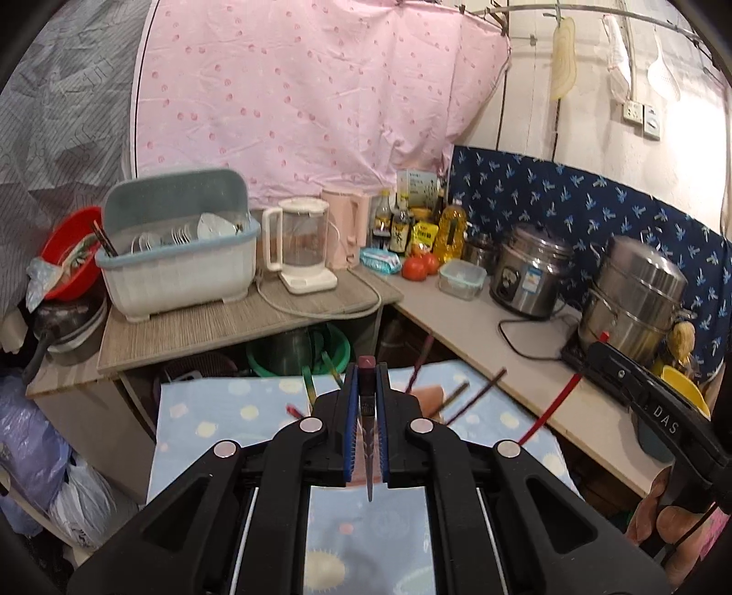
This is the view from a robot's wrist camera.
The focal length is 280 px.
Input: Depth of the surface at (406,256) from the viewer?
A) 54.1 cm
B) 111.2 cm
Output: B
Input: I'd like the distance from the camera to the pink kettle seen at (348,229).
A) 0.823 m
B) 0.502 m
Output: A
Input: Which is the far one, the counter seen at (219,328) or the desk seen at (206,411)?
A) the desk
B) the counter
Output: B
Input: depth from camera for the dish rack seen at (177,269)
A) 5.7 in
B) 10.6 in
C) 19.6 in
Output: C
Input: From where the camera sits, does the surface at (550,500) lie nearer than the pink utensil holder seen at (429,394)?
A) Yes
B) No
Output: A
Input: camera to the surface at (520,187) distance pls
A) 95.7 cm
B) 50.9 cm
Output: A
